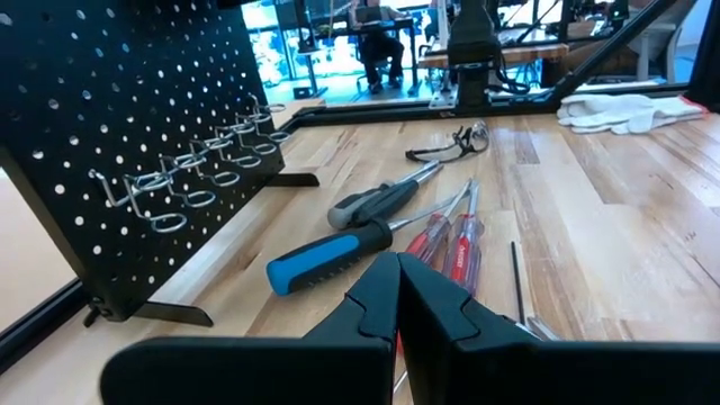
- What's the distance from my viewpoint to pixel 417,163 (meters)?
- 0.552 m.
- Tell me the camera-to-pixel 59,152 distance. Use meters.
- 0.249 m.
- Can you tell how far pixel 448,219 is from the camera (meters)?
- 0.408 m.
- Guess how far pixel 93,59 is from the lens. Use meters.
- 0.270 m.
